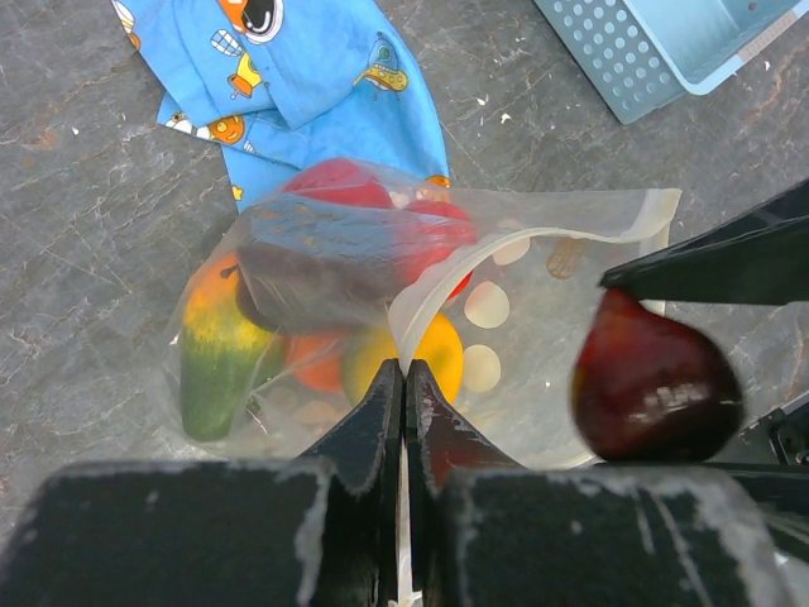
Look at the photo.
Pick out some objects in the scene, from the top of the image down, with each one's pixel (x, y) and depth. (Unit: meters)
light blue plastic basket: [641, 56], 0.390 m
blue cartoon print cloth: [285, 87], 0.354 m
red fruit: [646, 386], 0.142 m

